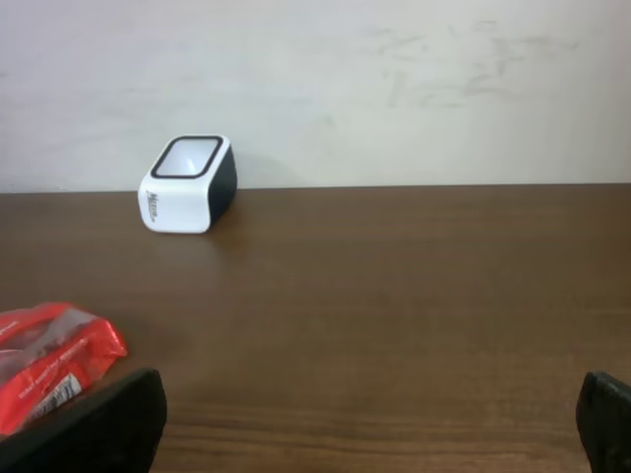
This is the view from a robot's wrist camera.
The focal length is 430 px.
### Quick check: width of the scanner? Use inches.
4.8 in.

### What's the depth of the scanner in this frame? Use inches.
19.9 in.

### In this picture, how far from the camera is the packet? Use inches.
11.2 in.

